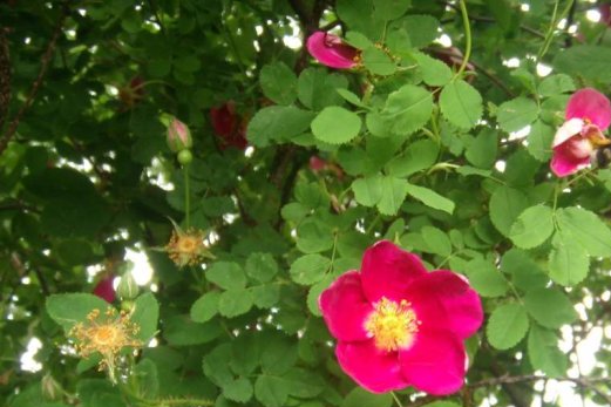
Does the pink rose flower at column 401, row 323 measure less than 3 centimetres from side to side? Return JSON.
Answer: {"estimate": false}
Could you tell me the width of the pink petal at column 446, row 303? Measure in centimetres. Return JSON.
Answer: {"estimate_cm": 2.9}
how wide the yellow stamen cluster at column 106, row 336 is? Measure in centimetres. Return JSON.
Answer: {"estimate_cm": 2.2}
Find the distance between the pink petal at column 446, row 303 and the camera. Measure in centimetres. Return JSON.
Answer: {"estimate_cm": 49.3}
